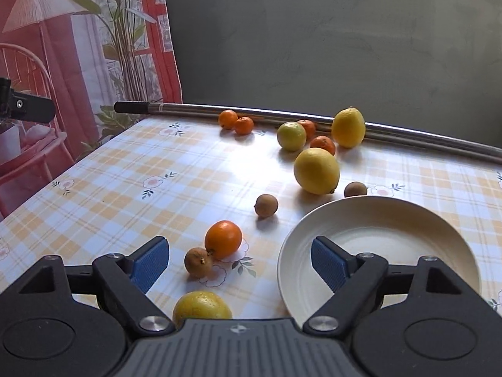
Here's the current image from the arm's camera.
(1) Would you mind estimating how wide the greenish fruit at pixel 291,136 is?
Solution: 47 mm
(2) which one closer to camera, the cream plate or the greenish fruit at pixel 291,136?
Solution: the cream plate
(3) Give me the direct distance from the small brown fruit at pixel 198,262 to the greenish fruit at pixel 291,136.
Solution: 257 mm
(4) Who is nearer to the camera, the metal pole or the yellow citrus?
Solution: the yellow citrus
